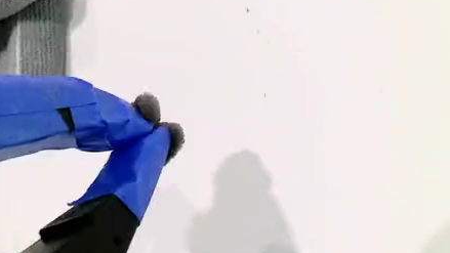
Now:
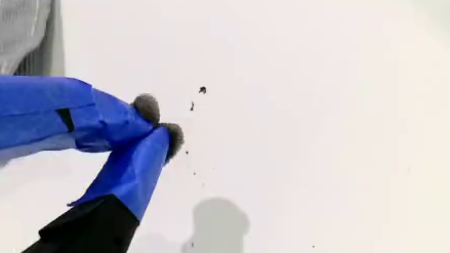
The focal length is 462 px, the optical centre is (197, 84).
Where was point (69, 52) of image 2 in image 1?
out of view
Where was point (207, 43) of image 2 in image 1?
out of view
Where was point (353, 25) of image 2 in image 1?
out of view
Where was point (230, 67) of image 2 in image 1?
out of view
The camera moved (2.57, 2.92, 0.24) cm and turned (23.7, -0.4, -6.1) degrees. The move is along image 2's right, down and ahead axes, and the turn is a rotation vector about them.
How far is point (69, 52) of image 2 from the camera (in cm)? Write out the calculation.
Same point in image 1: out of view, so can't triangulate
Depth by eye ≈ 26.0 cm
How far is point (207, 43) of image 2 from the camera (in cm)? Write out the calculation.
Same point in image 1: out of view, so can't triangulate
Depth by eye ≈ 21.5 cm
